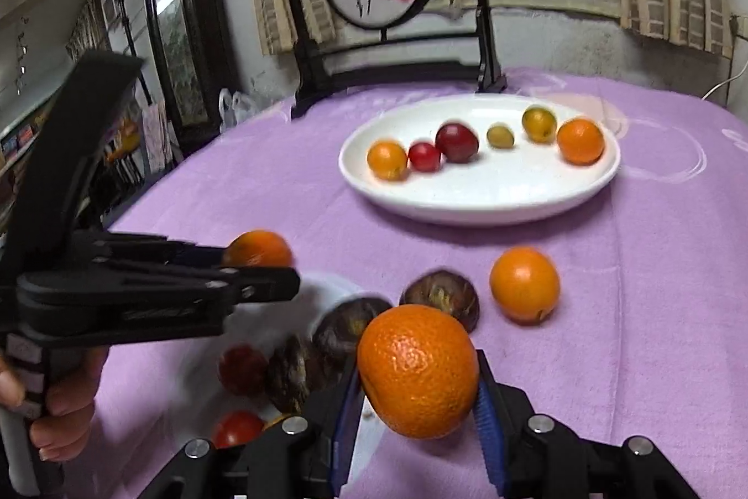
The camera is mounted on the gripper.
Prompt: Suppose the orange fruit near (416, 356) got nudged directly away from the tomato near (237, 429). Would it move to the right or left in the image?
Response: right

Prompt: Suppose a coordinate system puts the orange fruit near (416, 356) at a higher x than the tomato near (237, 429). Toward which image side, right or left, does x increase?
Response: right

